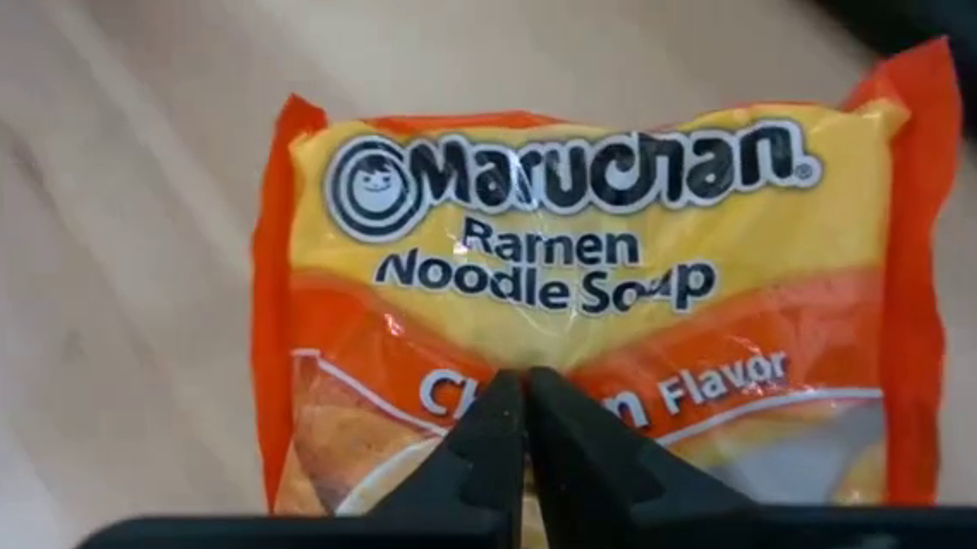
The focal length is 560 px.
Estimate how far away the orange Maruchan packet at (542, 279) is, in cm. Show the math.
Real span: about 13.4 cm
Edges: (255, 285), (931, 271)
Apparent span = sqrt((931 - 255)^2 + (285 - 271)^2) = 676 px
Distance from the camera = focal length * real span / apparent span = 560 * 13.4 / 676 = 11.1 cm
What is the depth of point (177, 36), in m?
0.162
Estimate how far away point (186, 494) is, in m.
0.146
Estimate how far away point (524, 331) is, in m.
0.111
